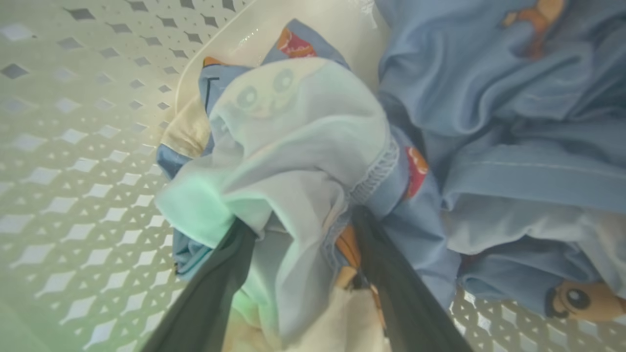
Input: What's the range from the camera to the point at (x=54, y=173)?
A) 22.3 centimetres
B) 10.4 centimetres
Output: B
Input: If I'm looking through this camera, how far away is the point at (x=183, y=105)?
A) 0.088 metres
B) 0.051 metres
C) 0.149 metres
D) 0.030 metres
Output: C
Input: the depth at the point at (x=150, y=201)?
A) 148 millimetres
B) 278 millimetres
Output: A
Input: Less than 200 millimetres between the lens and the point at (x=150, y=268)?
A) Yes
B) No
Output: A
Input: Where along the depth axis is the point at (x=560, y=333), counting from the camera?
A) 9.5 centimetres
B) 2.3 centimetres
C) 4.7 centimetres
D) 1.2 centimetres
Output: A
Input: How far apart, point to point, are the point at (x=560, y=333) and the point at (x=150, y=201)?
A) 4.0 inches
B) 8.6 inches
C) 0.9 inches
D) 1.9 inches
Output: B
